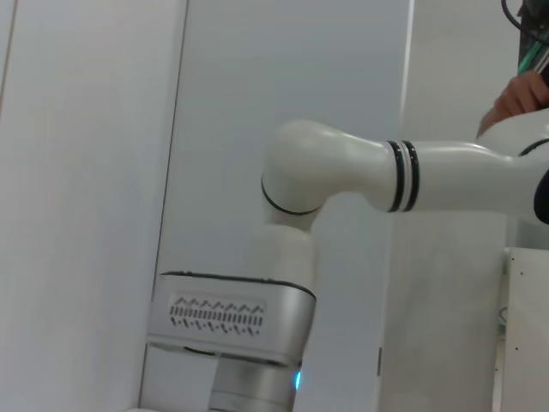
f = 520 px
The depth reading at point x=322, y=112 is 86.9 centimetres.
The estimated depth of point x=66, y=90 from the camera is 67.3 centimetres.
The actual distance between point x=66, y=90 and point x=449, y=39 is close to 153.4 centimetres.
